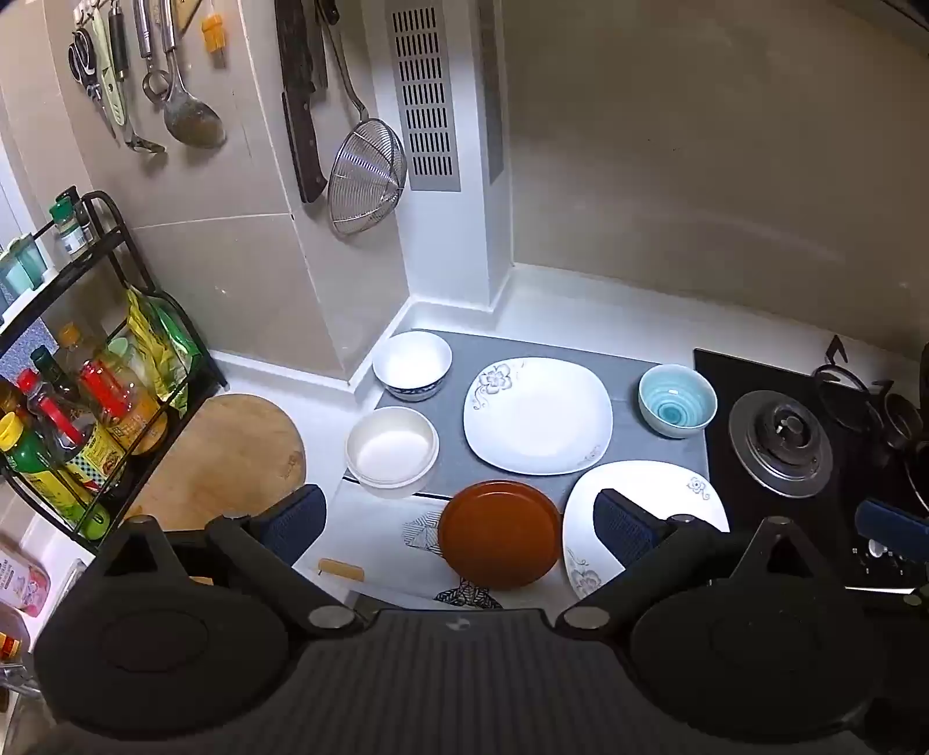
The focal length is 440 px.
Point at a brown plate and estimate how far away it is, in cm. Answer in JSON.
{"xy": [498, 531], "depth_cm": 50.8}
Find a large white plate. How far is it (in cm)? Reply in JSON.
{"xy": [537, 415], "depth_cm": 63.1}
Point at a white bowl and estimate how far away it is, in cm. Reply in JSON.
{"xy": [411, 365], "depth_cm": 65.1}
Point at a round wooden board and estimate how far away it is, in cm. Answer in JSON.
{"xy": [237, 460], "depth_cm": 61.0}
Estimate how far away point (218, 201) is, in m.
0.45
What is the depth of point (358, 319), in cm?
63.3
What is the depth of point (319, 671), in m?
0.05
